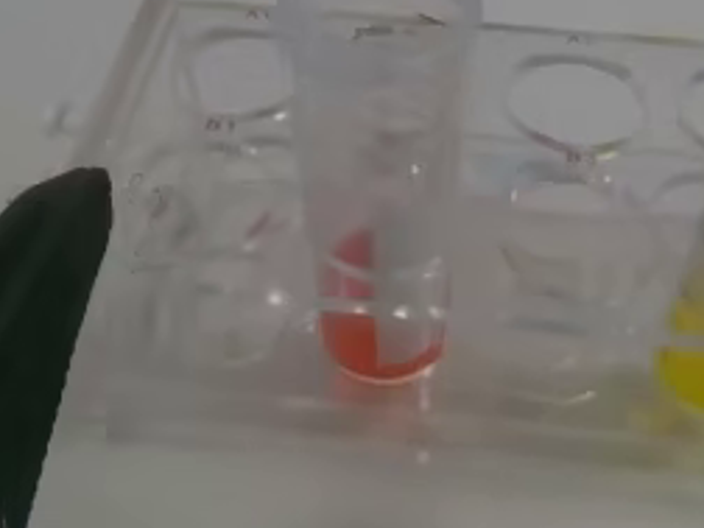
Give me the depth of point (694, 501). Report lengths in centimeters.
21.1 cm
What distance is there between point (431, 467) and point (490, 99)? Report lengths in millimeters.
129 mm
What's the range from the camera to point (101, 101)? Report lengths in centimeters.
29.0 cm
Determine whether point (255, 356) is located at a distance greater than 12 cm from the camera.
Yes
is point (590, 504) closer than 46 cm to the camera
Yes
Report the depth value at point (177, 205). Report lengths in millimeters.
263 mm
